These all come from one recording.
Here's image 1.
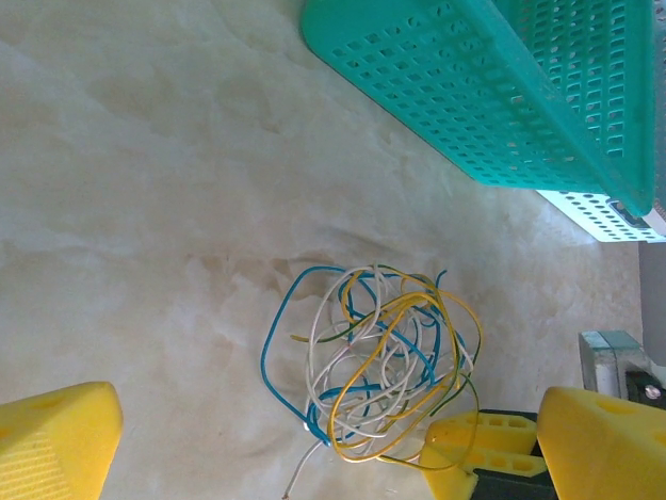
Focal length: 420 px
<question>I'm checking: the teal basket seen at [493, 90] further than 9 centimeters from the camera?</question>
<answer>yes</answer>
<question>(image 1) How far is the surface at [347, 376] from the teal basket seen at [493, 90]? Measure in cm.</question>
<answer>16</answer>
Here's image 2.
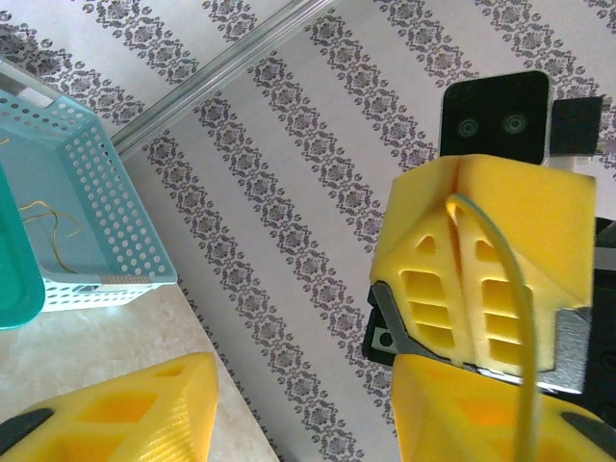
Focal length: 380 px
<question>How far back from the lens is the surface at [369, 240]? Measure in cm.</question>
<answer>69</answer>
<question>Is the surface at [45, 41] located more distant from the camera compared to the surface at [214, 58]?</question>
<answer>no</answer>
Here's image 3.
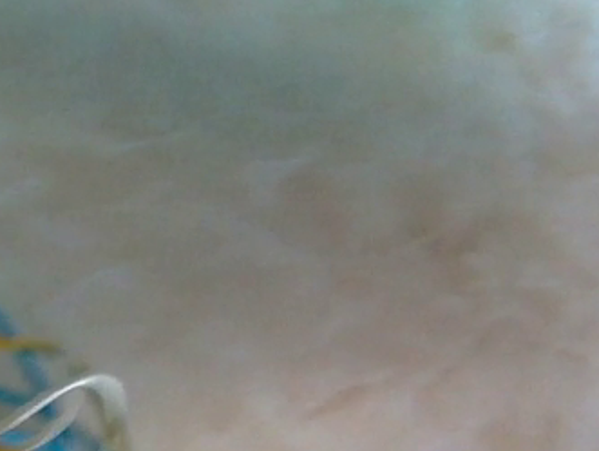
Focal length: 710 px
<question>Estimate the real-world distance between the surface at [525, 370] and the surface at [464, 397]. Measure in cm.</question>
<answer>3</answer>
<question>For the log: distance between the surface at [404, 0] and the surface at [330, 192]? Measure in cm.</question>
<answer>8</answer>
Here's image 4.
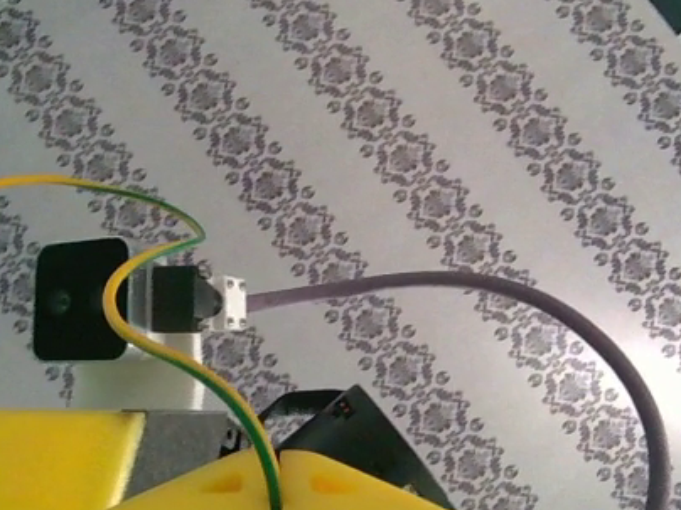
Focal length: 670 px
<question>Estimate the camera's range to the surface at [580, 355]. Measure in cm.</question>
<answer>73</answer>
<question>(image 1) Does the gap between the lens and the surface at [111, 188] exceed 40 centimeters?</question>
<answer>no</answer>
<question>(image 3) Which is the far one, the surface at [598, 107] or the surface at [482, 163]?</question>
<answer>surface at [598, 107]</answer>
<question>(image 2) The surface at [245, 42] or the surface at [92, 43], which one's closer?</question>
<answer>surface at [92, 43]</answer>
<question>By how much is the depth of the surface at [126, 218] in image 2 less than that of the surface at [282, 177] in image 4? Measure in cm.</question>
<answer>18</answer>
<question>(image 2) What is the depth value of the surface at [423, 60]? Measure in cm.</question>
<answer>68</answer>
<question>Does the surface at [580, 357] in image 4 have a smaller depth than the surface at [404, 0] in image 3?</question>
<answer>no</answer>
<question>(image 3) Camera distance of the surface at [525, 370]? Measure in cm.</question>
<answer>24</answer>
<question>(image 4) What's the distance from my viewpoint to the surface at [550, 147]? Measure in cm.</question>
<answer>74</answer>
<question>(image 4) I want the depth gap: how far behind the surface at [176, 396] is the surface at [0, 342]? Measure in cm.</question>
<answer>43</answer>
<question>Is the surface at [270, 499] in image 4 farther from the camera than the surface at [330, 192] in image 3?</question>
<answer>no</answer>
